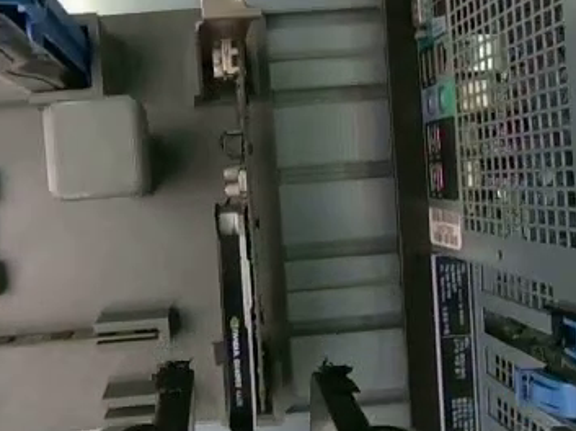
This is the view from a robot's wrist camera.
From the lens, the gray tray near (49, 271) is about 31.0 centimetres away.
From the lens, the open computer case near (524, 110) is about 22.5 centimetres away.
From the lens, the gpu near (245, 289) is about 24.8 centimetres away.
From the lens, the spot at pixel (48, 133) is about 17.7 centimetres away.
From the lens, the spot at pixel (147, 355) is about 31.6 centimetres away.
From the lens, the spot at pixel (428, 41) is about 30.3 centimetres away.
